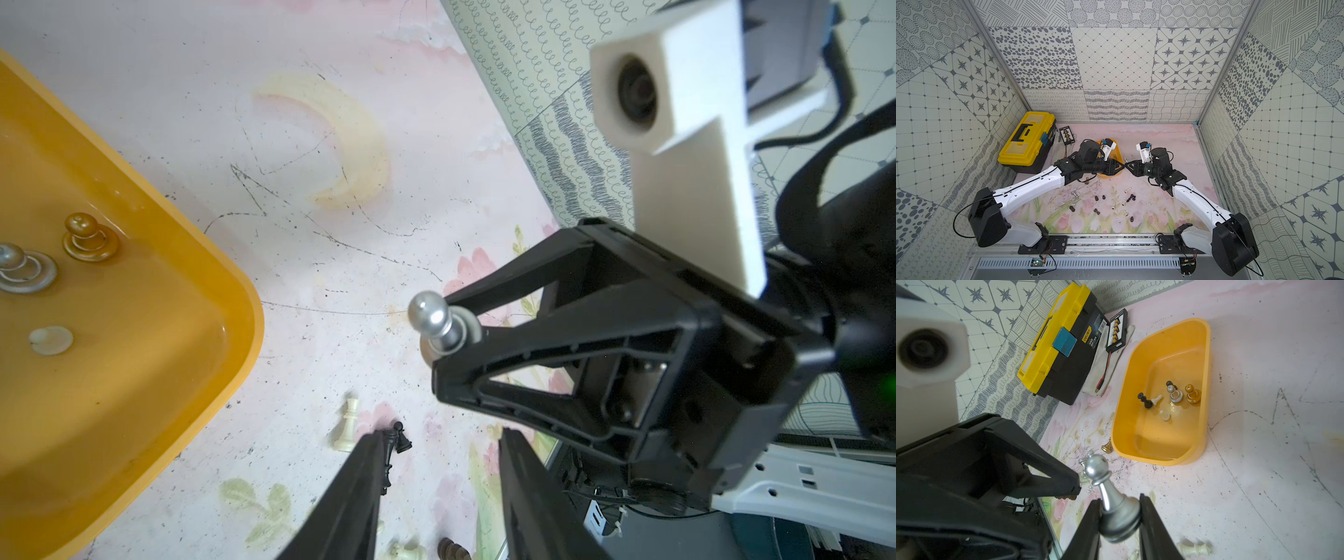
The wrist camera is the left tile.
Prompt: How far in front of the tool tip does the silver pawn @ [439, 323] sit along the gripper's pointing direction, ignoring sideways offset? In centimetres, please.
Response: 2.0 cm more.

